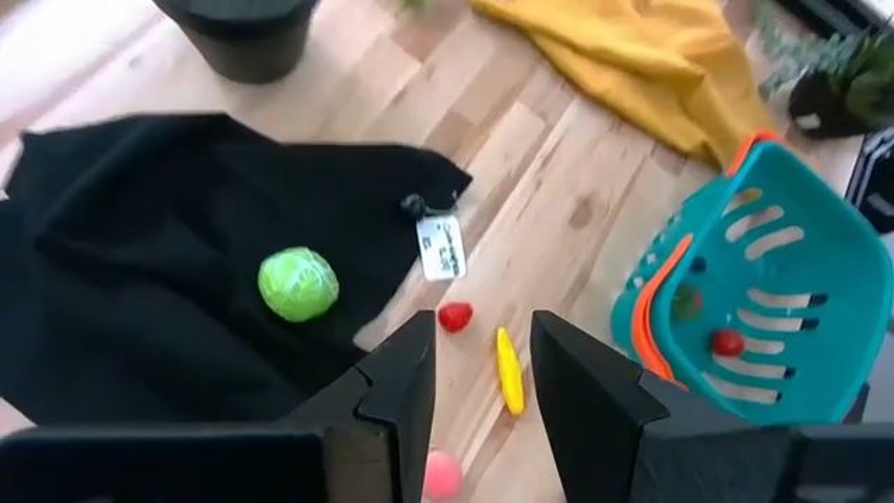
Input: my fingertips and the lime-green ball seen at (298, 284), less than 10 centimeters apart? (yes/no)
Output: No
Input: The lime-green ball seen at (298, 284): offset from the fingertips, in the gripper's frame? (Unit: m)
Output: It's 0.110 meters to the left, 0.063 meters down and 0.174 meters forward.
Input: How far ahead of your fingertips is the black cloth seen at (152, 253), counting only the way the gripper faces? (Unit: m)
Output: 0.169 meters more.
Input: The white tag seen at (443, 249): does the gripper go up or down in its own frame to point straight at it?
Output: In the gripper's frame, the vertical direction toward the white tag seen at (443, 249) is down.
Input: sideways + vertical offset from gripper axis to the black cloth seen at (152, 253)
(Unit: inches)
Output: The alignment correction needed for the black cloth seen at (152, 253) in the end effector's frame is 7.8 inches to the left and 1.6 inches down.
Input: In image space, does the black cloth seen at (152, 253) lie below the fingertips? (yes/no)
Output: No.
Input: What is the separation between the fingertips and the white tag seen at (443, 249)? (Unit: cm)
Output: It measures 26.3 centimeters.
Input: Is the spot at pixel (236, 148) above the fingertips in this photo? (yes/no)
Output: Yes.
